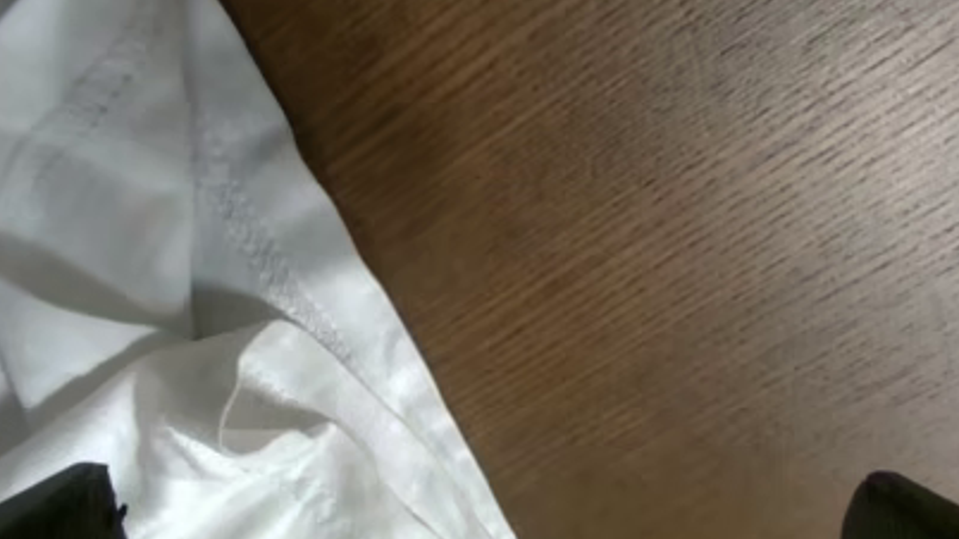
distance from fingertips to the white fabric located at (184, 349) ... 81 mm.
